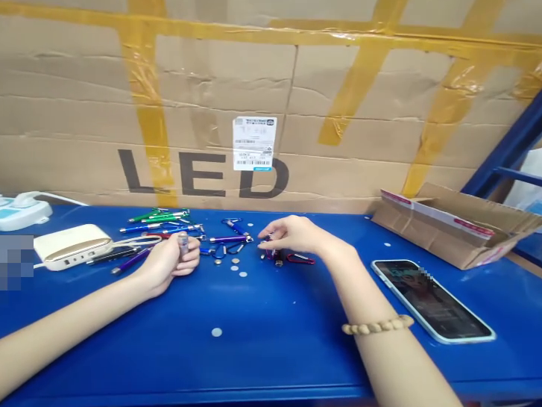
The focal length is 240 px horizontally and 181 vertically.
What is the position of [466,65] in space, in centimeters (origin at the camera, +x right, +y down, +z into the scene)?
(30.1, -28.2, 39.6)

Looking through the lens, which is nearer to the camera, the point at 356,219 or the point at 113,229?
the point at 113,229

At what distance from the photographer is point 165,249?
11.15 inches

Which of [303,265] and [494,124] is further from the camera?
[494,124]

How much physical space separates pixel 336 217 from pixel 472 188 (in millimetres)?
307

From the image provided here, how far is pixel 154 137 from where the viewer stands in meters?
0.410

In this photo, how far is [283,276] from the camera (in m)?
0.344

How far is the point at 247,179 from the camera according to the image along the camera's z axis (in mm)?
486

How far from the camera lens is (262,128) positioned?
418mm

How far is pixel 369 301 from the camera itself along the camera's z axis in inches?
9.58

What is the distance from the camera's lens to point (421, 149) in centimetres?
48.8

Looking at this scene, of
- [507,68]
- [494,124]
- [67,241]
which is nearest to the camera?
[67,241]

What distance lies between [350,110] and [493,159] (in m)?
0.343

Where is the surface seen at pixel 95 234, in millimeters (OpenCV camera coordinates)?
(-275, 64, 345)

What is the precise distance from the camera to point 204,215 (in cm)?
49.5

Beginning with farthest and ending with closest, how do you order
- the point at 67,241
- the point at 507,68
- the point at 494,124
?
the point at 494,124
the point at 507,68
the point at 67,241

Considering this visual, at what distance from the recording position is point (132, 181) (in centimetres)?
46.2

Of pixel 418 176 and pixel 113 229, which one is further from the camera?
pixel 418 176

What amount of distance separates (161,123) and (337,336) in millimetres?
479

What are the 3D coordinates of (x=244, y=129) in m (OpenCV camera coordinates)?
(-0.049, -0.172, 0.418)

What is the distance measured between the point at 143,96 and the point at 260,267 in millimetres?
399

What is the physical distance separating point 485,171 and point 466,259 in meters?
0.282

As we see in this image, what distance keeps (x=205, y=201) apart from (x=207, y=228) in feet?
0.328
